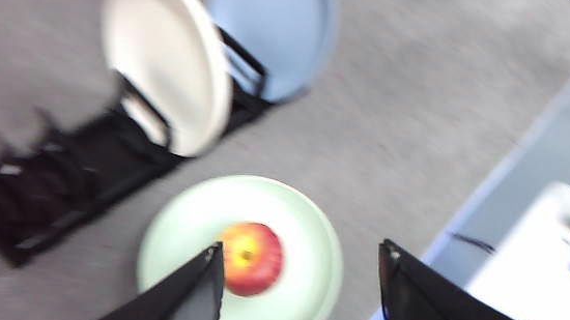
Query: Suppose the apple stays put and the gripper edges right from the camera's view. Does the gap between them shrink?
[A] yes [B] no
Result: [B] no
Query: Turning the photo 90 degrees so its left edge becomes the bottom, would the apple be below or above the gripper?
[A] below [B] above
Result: [A] below
